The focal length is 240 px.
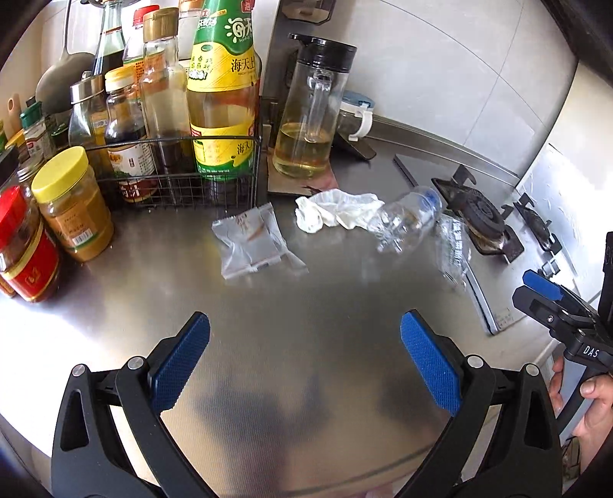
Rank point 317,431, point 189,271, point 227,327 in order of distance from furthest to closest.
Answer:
point 189,271, point 227,327, point 317,431

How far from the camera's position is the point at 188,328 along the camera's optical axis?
0.290ft

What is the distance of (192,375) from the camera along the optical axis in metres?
0.149

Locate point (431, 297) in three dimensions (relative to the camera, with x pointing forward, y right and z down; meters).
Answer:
(0.245, 0.147, 0.060)

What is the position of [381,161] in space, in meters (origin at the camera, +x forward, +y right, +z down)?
(0.431, 0.150, -0.169)

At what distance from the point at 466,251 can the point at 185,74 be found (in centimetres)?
41.1

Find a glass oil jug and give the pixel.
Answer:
(307, 115)

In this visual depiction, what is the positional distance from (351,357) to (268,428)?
0.093 m

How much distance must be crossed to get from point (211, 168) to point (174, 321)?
6.03 inches

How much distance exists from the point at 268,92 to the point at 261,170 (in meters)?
0.199

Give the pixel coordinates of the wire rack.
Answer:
[172,172]

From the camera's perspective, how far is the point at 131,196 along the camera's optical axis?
0.213m

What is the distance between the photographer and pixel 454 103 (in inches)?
17.43

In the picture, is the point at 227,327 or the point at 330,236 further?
the point at 330,236

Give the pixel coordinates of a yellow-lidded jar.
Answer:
(73, 203)

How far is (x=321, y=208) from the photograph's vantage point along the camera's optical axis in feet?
0.816

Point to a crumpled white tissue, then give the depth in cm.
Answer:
[337, 211], 26.8 cm

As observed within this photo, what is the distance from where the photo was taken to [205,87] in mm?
151

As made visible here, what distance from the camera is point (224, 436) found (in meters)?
0.124

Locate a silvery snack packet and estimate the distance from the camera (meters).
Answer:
[251, 239], 0.207 meters

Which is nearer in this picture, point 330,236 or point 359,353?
point 359,353

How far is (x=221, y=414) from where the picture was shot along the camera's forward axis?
0.135m
